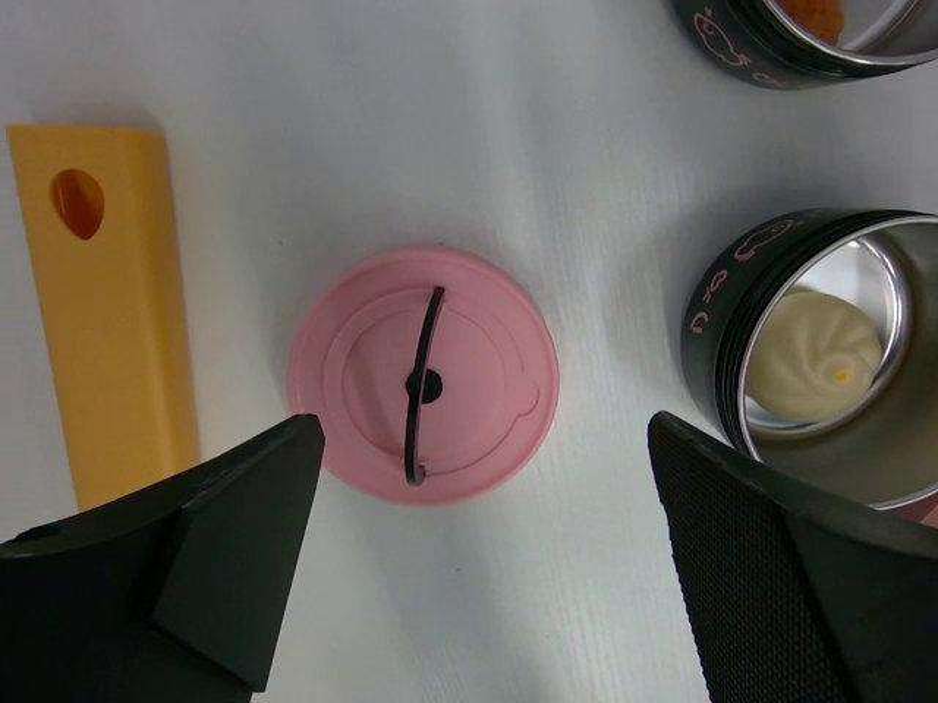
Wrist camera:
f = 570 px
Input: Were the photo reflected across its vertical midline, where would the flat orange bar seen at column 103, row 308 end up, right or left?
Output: Right.
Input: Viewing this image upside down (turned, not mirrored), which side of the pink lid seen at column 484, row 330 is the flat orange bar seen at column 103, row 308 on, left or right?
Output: Right.
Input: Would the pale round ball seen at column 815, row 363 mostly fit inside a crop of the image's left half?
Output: No.
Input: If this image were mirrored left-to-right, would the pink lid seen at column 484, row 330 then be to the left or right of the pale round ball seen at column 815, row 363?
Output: Right.
